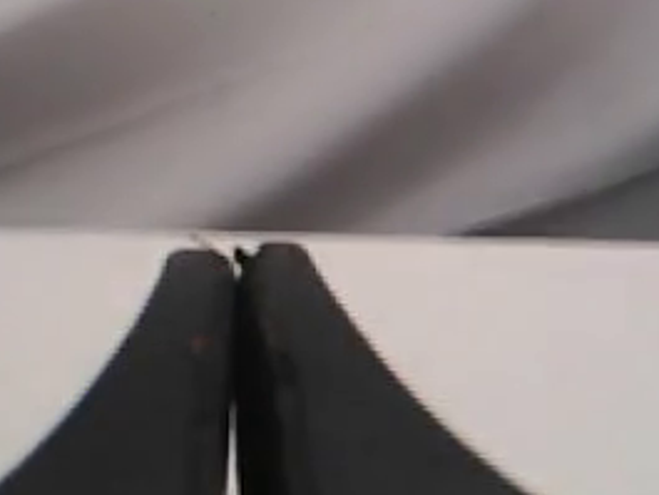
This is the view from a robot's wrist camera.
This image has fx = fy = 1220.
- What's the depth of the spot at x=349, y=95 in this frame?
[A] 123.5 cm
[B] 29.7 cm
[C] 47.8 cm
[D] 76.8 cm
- D
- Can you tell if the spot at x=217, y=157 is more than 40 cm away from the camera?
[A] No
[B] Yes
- B
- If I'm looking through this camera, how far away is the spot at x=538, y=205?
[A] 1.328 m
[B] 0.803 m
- B
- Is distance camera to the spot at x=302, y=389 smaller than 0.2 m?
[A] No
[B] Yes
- B
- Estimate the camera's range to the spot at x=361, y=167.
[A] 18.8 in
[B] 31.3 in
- B
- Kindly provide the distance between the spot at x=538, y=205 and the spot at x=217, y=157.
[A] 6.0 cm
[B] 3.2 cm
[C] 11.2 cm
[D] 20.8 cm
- D
